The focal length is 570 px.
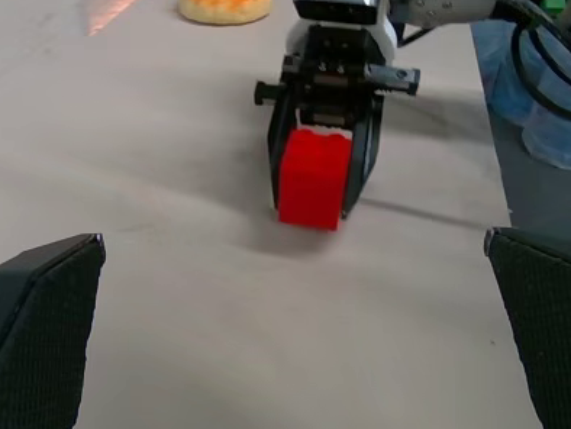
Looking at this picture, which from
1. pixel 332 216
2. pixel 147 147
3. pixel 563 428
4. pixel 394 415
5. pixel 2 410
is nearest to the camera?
pixel 2 410

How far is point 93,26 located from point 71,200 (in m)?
0.305

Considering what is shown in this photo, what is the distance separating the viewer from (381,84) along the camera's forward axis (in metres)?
0.316

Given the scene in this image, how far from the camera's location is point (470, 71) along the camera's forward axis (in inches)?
19.73

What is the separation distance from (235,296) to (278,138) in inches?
3.71

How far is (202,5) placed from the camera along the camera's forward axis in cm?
56.0

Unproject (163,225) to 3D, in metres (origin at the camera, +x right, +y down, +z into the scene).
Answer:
(-0.068, 0.006, 0.313)

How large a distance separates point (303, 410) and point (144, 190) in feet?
0.567

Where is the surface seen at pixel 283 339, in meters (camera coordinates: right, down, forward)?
(-0.001, 0.056, 0.252)

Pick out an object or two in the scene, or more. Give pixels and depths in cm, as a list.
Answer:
- red cube [312,177]: 27.4 cm

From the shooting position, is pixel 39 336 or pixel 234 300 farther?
pixel 234 300

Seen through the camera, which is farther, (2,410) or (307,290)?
(307,290)

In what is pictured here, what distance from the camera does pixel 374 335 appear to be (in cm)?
25.7

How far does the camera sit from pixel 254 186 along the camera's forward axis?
34.5 cm

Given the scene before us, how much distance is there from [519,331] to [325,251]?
0.208 meters

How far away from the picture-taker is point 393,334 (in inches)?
10.16

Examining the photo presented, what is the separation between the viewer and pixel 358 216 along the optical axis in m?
0.324

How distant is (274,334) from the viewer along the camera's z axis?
255 mm
